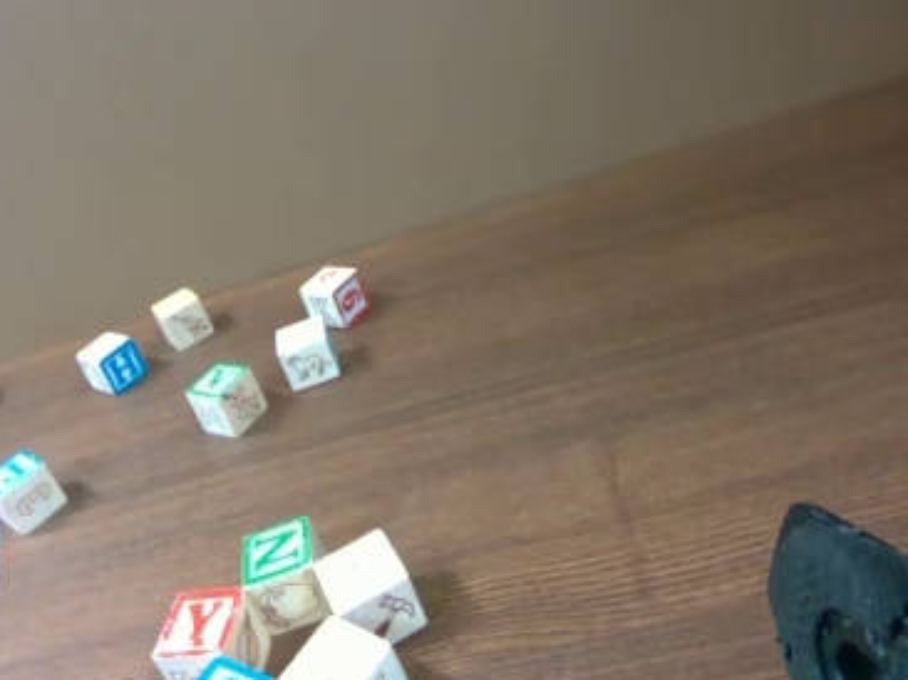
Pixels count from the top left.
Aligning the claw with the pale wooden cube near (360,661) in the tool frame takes 0.9 cm to the left and 16.9 cm down.
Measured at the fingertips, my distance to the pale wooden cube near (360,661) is 20.6 cm.
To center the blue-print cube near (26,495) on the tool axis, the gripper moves 19.8 cm to the left and 23.5 cm down.
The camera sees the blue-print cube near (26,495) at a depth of 43.9 cm.
